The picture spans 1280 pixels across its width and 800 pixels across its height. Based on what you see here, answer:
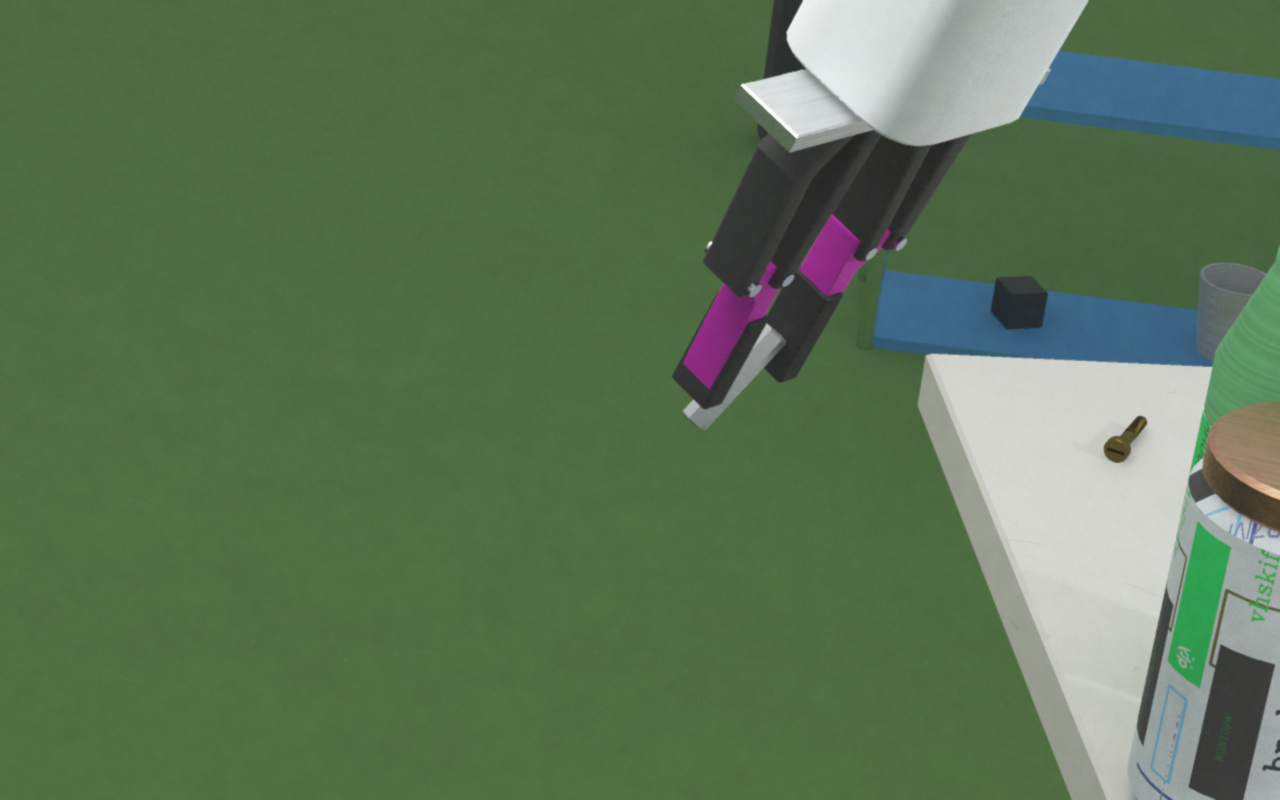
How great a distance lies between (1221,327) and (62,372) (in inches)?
43.66

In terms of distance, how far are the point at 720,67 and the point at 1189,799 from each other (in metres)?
2.611

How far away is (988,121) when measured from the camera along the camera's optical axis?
34.45 inches

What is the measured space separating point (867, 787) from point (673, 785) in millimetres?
149

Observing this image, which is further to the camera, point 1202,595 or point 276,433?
point 276,433

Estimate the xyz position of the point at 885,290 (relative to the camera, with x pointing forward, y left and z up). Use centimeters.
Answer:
(312.3, -24.5, 10.9)

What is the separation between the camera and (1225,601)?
1061 millimetres

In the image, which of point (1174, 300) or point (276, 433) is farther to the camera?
point (1174, 300)

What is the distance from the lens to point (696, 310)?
3064 mm

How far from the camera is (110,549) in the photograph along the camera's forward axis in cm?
254.8

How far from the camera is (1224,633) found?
3.496ft

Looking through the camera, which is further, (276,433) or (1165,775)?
(276,433)

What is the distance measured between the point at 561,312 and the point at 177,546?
0.591 meters

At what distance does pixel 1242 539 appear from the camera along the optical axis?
1.049m

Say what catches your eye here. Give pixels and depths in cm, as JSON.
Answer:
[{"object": "bolt", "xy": [1122, 443], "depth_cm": 135.7}]

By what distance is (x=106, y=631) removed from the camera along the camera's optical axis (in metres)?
2.438

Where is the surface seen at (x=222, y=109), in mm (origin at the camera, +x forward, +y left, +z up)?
(3384, 452, 315)

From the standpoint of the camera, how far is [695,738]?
2.393 meters
